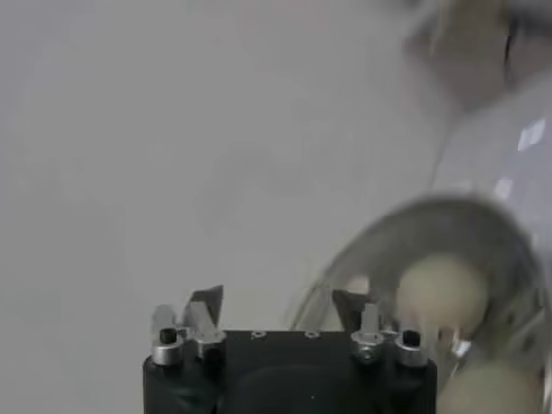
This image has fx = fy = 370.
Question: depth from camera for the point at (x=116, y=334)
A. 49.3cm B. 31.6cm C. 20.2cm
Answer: A.

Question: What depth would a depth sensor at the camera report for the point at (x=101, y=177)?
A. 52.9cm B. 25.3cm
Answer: A.

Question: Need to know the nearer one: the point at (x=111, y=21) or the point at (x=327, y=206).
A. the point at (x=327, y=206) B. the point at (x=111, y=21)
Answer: B.

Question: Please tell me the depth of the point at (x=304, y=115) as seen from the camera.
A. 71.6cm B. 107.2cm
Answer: A.

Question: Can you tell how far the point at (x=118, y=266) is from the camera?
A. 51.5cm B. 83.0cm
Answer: A.

